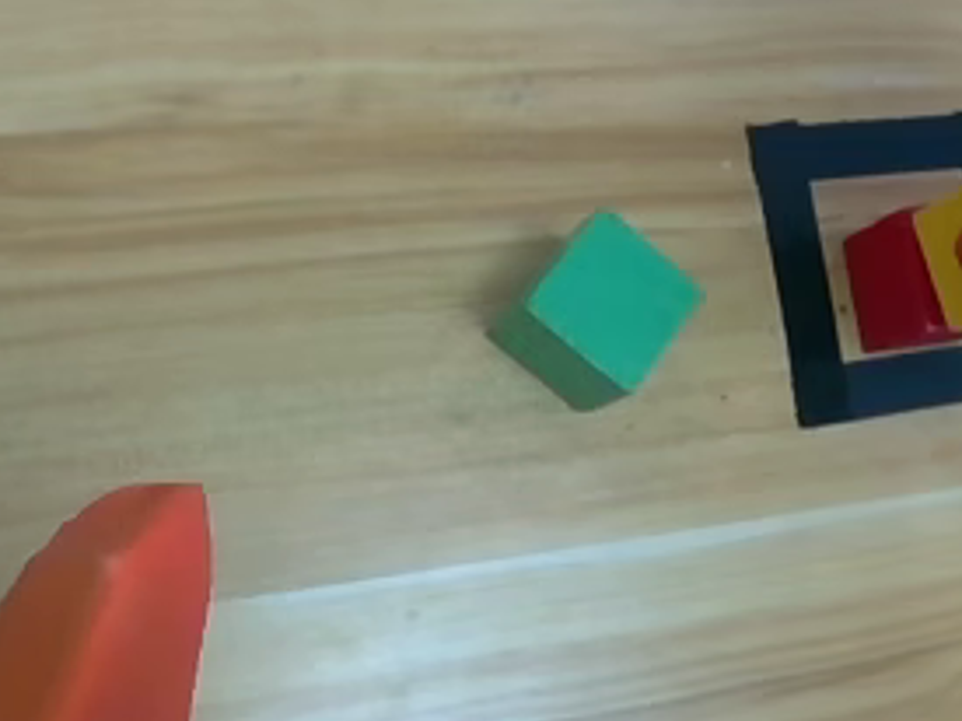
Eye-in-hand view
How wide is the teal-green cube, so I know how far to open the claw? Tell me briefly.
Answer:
In reality, the teal-green cube is 5.2 cm wide.
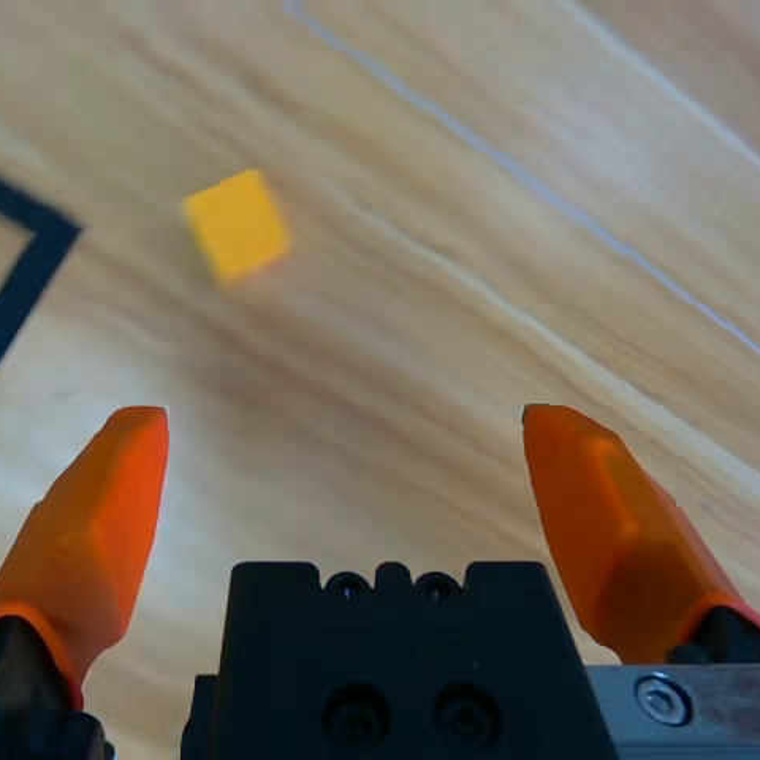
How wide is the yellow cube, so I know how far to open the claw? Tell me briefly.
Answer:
In reality, the yellow cube is 3.9 cm wide.
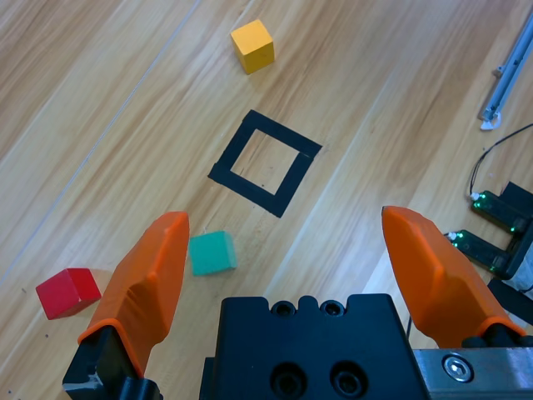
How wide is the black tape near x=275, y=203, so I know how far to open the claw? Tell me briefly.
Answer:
In reality, the black tape near x=275, y=203 is 10.1 cm wide.
